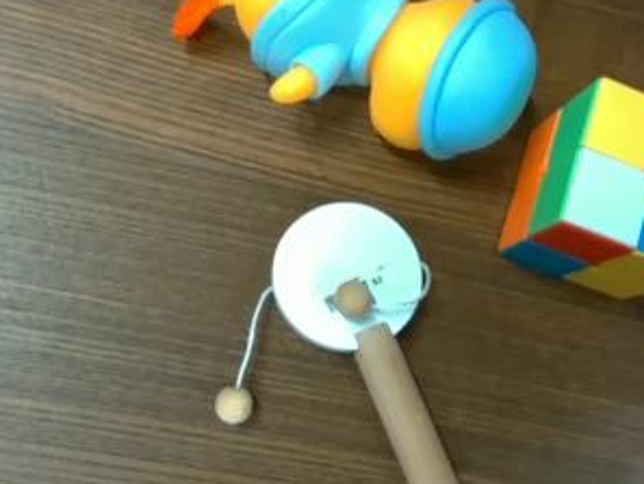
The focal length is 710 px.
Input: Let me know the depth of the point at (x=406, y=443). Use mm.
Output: ~219 mm
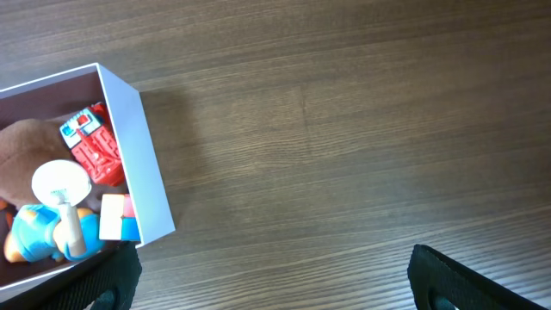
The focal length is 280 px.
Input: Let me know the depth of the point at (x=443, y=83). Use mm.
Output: ~380 mm
